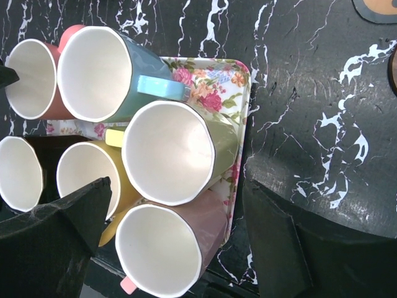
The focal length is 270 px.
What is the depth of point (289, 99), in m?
0.277
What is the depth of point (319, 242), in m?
0.064
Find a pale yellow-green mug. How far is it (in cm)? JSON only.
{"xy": [173, 153], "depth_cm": 24.3}
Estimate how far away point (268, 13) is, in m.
0.276
